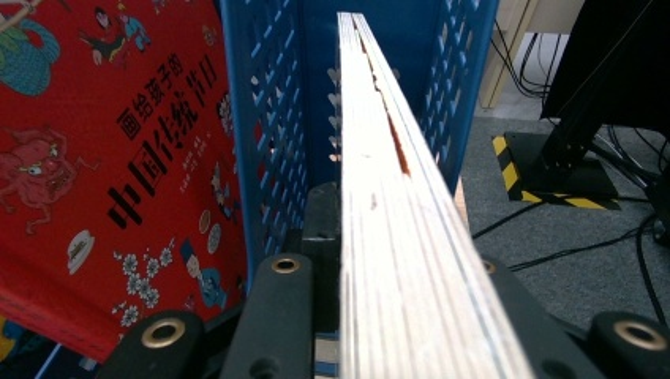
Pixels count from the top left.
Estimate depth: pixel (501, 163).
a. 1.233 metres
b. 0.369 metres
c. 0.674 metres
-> a
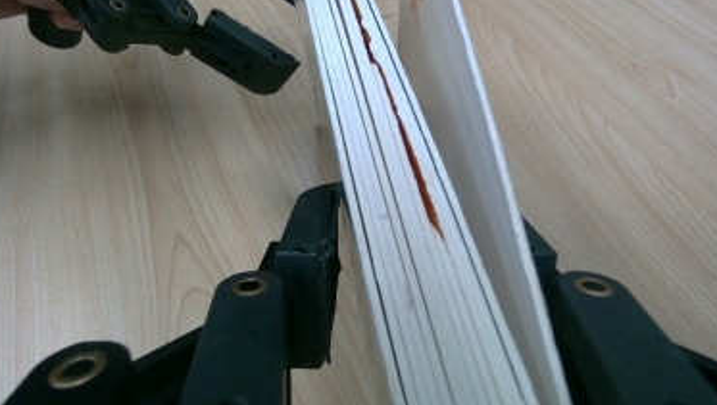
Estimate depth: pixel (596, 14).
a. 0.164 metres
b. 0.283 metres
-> b
